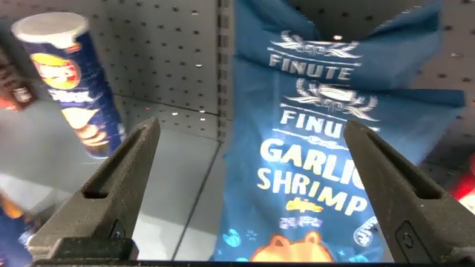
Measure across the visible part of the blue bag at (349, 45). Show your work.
Physical size ≈ 21.3 cm
Opposite edges: (235, 45), (439, 45)
Size in the image = 439 - 235 = 204 px
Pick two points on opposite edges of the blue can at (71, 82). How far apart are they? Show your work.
Physical size ≈ 7.4 cm
Opposite edges: (51, 95), (101, 66)
Size in the image = sqrt((101 - 51)^2 + (95 - 66)^2) = 58 px
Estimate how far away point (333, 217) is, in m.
0.225
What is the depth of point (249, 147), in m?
0.234
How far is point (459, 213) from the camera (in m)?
0.069
